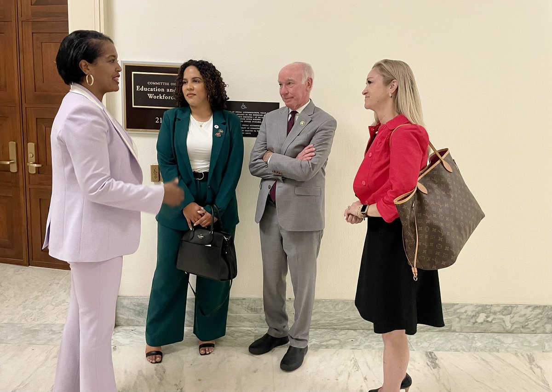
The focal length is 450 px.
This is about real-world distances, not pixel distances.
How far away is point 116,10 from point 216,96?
0.95 metres

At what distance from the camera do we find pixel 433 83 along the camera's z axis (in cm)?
318

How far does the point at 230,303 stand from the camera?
11.0 ft

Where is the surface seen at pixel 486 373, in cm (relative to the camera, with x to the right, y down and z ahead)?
(131, 110, 280)

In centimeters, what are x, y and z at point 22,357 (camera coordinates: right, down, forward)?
(-158, 101, 283)

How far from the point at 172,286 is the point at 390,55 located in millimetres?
2150

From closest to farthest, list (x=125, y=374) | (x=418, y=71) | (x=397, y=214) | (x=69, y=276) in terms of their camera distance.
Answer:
(x=397, y=214)
(x=125, y=374)
(x=418, y=71)
(x=69, y=276)

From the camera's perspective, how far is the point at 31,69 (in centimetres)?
418

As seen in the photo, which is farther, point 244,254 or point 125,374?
point 244,254

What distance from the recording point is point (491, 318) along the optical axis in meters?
3.37

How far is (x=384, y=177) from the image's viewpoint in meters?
2.10

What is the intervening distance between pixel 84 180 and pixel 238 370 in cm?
158

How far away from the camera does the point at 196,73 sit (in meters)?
2.79

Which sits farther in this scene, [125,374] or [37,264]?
[37,264]

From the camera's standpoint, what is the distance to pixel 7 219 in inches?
175

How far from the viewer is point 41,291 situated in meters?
3.91

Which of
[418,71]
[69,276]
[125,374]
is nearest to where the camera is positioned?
[125,374]

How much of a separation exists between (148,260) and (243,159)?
104 centimetres

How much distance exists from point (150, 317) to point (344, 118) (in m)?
1.87

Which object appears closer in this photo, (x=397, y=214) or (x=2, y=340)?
(x=397, y=214)

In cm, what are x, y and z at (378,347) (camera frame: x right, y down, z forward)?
(70, 104, 312)

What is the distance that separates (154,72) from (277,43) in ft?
2.84

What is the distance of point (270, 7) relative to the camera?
3076 mm
